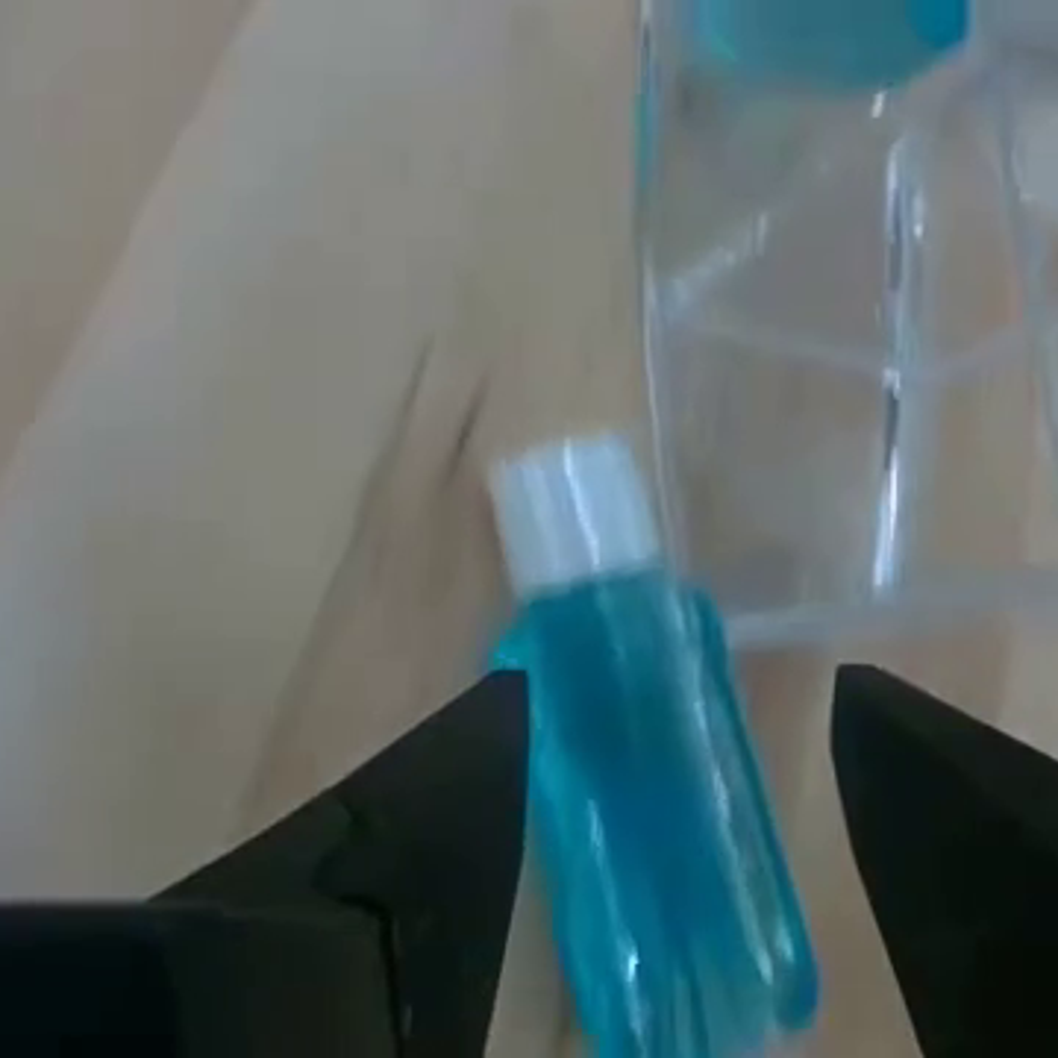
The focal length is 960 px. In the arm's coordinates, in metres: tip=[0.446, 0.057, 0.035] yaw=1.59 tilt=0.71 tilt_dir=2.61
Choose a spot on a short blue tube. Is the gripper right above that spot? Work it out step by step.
Short blue tube: pixel (645, 809)
Spot straight below the gripper: (588, 719)
Gap right in the image ≈ 0.008 m
Gap up in the image ≈ -0.012 m
Image right, in the arm's axes = (cos(yaw), sin(yaw)) = (cos(1.59), sin(1.59)) = (-0.019, 1.000)
Image up, in the arm's axes = (-sin(yaw), cos(yaw)) = (-1.000, -0.019)
Move = gap right × image right + gap up × image up = 0.008 × (-0.019, 1.000) + (-0.012) × (-1.000, -0.019) = (0.012, 0.008) m
New position = tip + move = (0.446, 0.057) + (0.012, 0.008) = (0.458, 0.065) m
Distance to move = √(0.012² + 0.008²) = 0.014 m
Lined up (within 0.02 m)? 0.014 < 0.02, so yes
